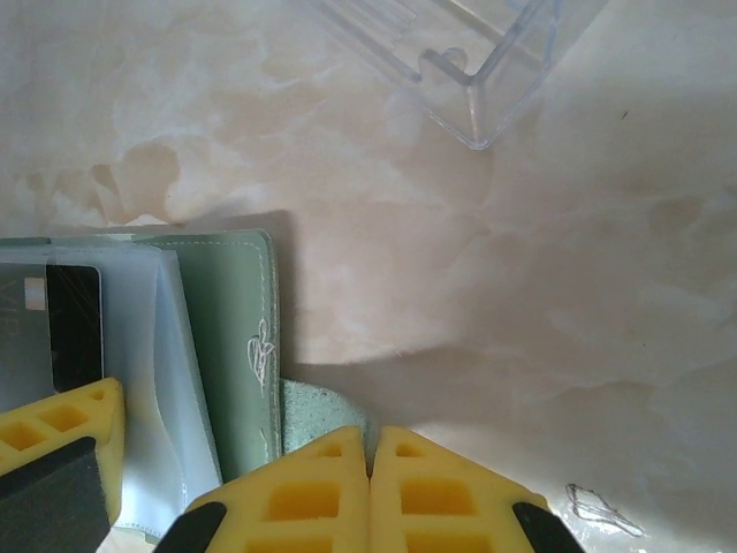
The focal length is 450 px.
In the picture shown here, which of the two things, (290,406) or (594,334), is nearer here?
(594,334)

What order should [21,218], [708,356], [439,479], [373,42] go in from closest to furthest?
1. [439,479]
2. [708,356]
3. [373,42]
4. [21,218]

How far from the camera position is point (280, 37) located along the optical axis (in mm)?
127

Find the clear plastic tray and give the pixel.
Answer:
[489, 70]

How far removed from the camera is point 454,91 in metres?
0.109

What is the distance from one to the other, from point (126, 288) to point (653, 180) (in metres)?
0.145

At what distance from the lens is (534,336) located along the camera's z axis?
0.345 ft

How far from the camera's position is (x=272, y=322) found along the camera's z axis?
0.127 metres

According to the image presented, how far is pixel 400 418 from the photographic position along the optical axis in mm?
119

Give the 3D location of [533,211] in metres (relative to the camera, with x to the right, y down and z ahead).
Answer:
(0.038, -0.016, 0.104)

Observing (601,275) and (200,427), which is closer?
(601,275)

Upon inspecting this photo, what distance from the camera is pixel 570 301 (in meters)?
0.102

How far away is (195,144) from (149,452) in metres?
0.098

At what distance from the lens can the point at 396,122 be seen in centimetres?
11.5

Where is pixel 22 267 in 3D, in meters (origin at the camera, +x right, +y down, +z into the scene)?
(-0.122, -0.005, 0.158)

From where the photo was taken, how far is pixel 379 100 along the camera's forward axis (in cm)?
11.7

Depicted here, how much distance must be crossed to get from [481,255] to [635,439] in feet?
0.172

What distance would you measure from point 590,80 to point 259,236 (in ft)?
0.295
